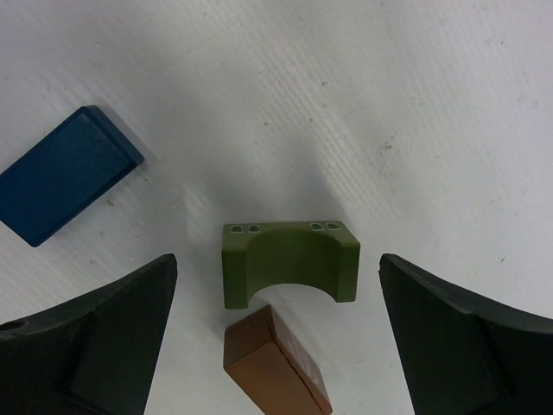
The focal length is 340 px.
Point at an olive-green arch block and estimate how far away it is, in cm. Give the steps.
Position in the image: (315, 254)
Opposite edges: (223, 267), (358, 260)
Size in pixels = √((358 - 223)² + (267 - 260)²) = 135 px
Actual size ≈ 5.8 cm
Distance from the camera = focal length × actual size / size in pixels = 340 × 5.8 / 135 = 14.6 cm
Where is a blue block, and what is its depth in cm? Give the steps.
Position in the image: (85, 156)
Opposite edges: (4, 223), (118, 129)
Size in pixels = √((118 - 4)² + (223 - 129)²) = 148 px
Actual size ≈ 6.0 cm
Distance from the camera = focal length × actual size / size in pixels = 340 × 6.0 / 148 = 13.8 cm
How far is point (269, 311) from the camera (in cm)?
17.7
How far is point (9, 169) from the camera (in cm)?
13.2
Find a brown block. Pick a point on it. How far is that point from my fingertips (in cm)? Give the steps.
Where the fingertips would meet: pixel (280, 253), depth ≈ 14.9 cm
Brown block: pixel (268, 362), depth ≈ 15.9 cm
Ahead = object depth - fingertip depth = 15.9 - 14.9 = 1.0 cm
Right of the fingertips ≈ -0.6 cm
Down from the fingertips ≈ 5.2 cm
Total distance = √(ahead² + right² + down²) = √(1.0² + (-0.6)² + 5.2²) = 5.3 cm
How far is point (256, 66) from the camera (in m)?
0.143
